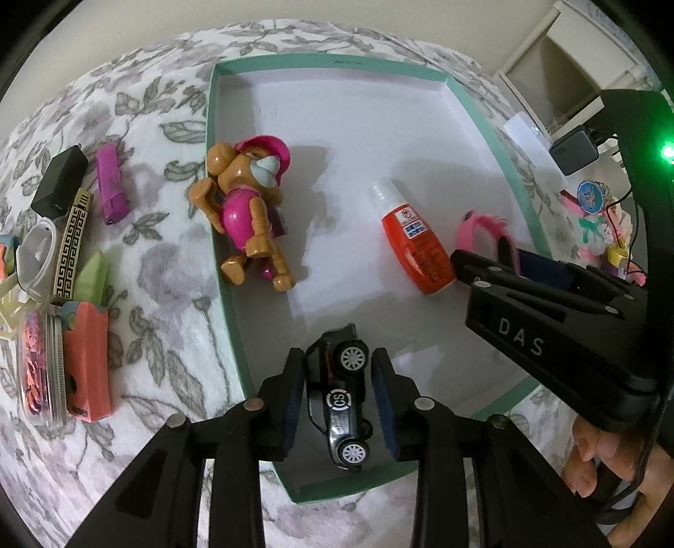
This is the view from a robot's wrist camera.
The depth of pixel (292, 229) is 14.2 cm.
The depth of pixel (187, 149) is 14.0 cm.
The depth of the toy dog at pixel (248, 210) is 9.9 cm.
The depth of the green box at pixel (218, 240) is 10.5 cm.
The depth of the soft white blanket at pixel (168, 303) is 12.2 cm.
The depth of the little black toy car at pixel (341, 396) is 10.1 cm.
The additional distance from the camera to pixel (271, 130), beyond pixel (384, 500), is 3.0 cm.
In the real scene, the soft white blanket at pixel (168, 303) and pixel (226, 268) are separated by 5.2 cm, point to point.
